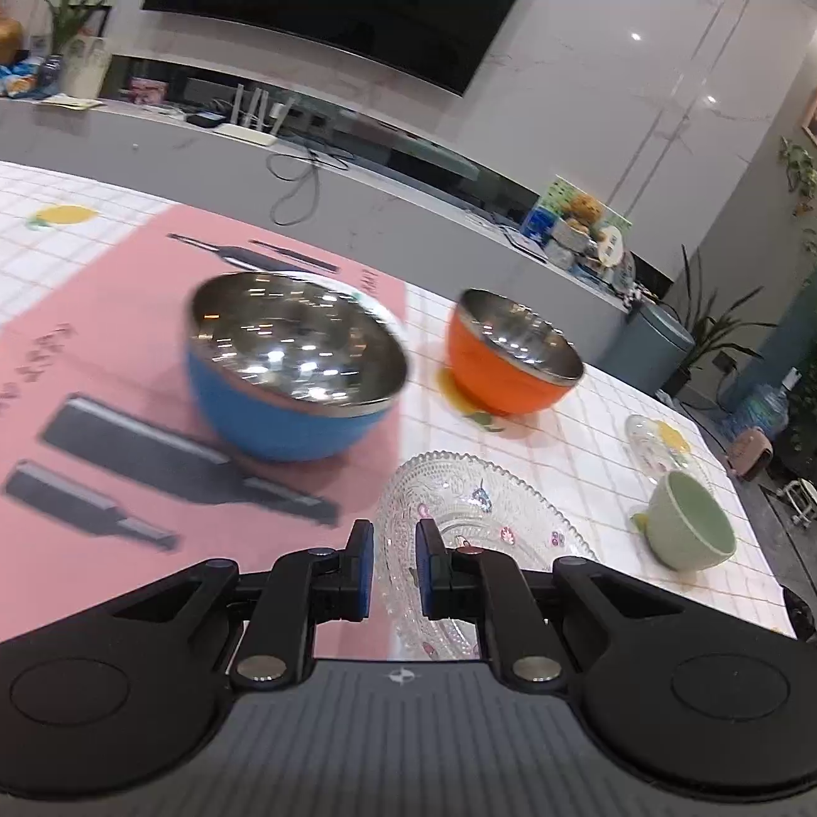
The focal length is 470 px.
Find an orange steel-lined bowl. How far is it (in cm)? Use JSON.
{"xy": [509, 362], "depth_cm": 35.2}
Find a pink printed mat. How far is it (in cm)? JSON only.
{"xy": [53, 378], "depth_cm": 24.0}
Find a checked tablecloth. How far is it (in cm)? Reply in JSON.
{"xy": [575, 453], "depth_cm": 43.9}
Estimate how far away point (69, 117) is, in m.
1.064
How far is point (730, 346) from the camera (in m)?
1.580
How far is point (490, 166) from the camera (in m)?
1.506
